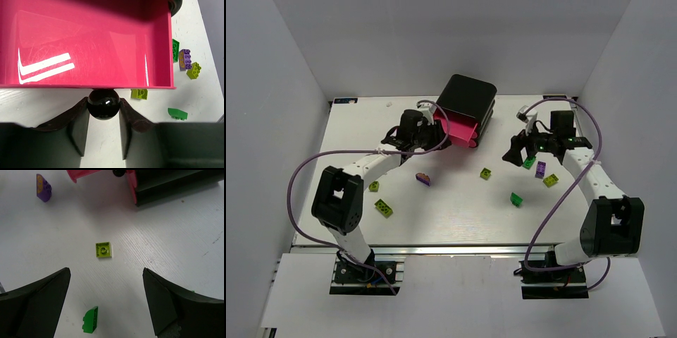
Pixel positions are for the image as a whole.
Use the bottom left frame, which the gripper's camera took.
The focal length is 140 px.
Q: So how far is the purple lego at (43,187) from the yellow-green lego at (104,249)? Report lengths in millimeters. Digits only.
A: 224
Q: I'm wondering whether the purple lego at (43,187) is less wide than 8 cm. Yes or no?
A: yes
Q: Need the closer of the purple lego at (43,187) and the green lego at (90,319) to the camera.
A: green lego
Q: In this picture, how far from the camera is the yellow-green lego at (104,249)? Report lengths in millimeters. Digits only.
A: 315
